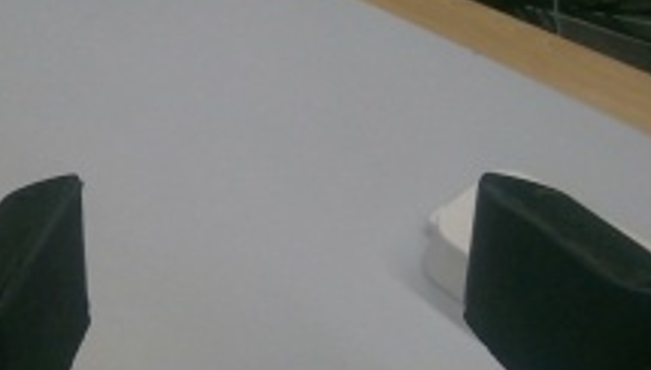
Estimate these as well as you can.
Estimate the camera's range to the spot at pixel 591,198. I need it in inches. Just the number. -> 15.3
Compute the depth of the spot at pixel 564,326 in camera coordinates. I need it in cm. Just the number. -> 8.6
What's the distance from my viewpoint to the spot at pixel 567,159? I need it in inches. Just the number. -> 16.2
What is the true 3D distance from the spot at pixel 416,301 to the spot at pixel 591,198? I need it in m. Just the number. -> 0.129
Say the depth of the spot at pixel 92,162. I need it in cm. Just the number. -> 37.2
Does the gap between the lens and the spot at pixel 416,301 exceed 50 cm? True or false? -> false
